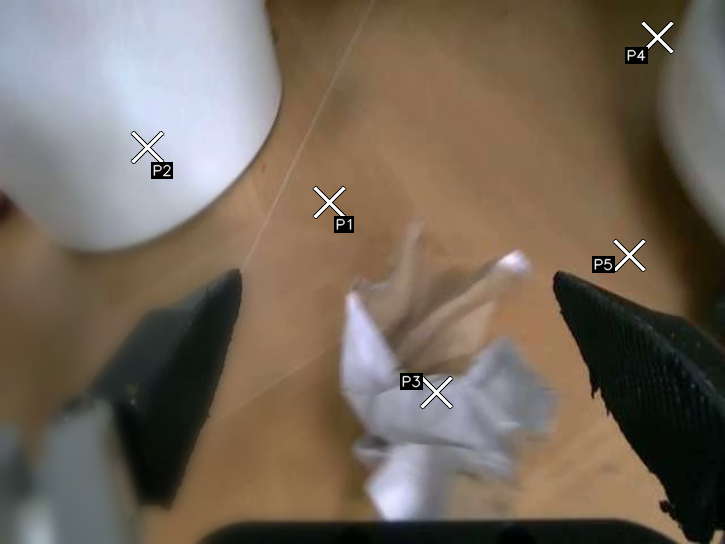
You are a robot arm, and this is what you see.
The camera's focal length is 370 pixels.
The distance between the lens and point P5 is 338 millimeters.
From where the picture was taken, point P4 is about 468 millimeters away.
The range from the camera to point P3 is 239 millimeters.
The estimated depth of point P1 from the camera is 435 millimeters.
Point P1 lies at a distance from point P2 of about 192 millimeters.
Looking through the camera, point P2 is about 369 millimeters away.
